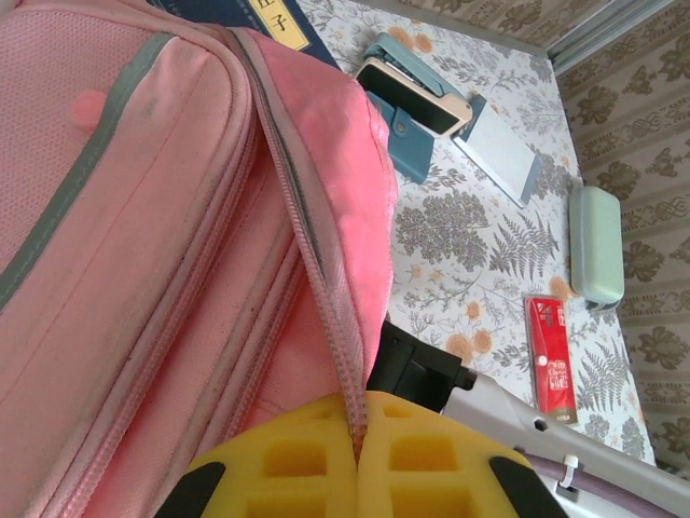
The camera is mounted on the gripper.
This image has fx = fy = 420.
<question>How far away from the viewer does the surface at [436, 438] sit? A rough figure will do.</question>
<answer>About 7 cm</answer>
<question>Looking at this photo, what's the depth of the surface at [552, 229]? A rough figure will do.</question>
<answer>About 62 cm</answer>
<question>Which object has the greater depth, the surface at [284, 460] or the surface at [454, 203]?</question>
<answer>The surface at [454, 203]</answer>
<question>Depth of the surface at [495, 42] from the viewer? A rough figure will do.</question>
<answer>About 67 cm</answer>
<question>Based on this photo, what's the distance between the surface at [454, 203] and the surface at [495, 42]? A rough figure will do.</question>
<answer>About 32 cm</answer>
